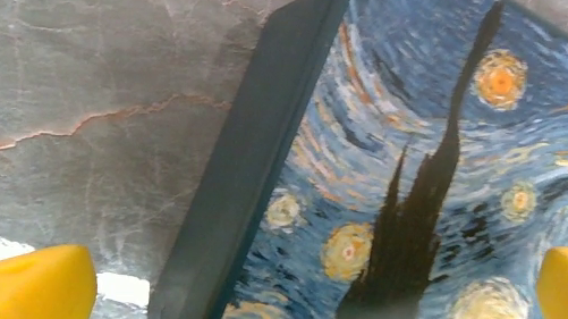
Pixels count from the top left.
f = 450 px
Question: Which way in the onboard image, up or down, gets the tool pointing at the painted lid @ (439, 204)?
a: down b: up
Answer: b: up

Question: Looking at the image, is the painted lid @ (439, 204) situated on the gripper's left or right?
a: left b: right
Answer: b: right

Question: How far off is the painted lid @ (439, 204) from whoever took this picture?
a: 9 cm b: 5 cm c: 2 cm d: 1 cm
Answer: a: 9 cm

